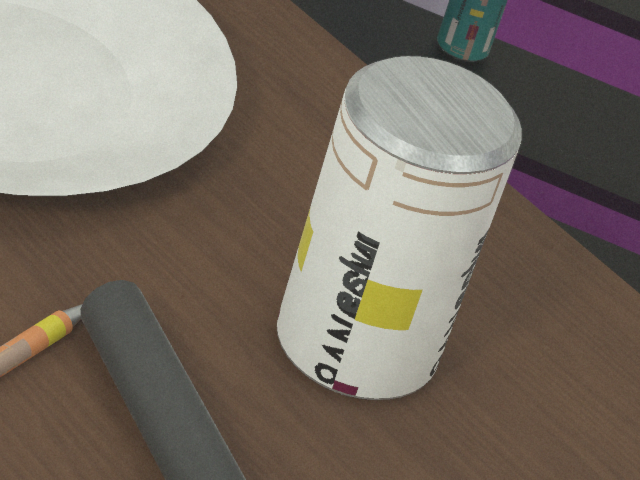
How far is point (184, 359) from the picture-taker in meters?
0.771

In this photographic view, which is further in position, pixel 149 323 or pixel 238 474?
pixel 149 323

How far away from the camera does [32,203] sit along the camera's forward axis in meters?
0.820

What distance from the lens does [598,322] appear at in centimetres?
84.6

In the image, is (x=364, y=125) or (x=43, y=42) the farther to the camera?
(x=43, y=42)

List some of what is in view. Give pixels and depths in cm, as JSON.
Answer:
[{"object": "can", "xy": [396, 225], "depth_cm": 71.8}]

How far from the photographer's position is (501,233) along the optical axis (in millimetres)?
877

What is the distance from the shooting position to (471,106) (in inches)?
28.63

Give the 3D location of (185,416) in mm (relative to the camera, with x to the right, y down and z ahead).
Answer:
(-48, 62, 712)

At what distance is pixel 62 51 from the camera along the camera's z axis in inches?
35.33

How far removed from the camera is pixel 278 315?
2.605 ft

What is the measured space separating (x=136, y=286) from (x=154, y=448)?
0.249 feet

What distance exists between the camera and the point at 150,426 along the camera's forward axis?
71.6 cm

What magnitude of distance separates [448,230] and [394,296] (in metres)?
0.035

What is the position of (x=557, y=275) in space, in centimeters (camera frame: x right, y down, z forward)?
(10.2, 1.5, 86.4)

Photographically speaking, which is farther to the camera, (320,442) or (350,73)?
(350,73)

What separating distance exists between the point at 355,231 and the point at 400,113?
0.153 feet

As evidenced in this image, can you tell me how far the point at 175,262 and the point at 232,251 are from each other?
0.087 feet
